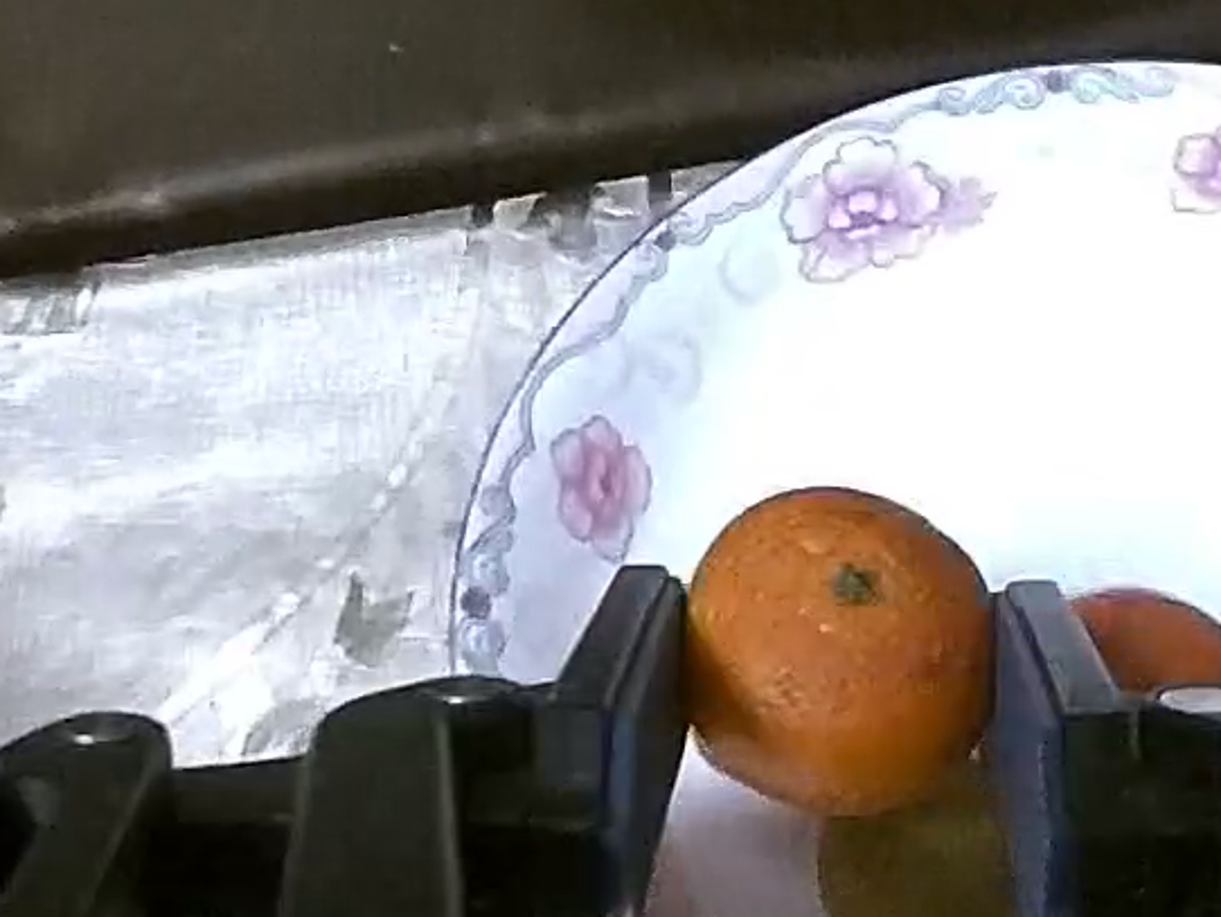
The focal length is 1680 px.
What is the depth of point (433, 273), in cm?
28.2
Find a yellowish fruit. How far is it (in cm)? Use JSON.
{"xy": [911, 877], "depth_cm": 18.1}
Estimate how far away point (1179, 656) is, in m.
0.191
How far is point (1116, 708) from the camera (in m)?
0.111
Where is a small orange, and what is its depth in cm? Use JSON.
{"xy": [832, 609], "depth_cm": 14.0}
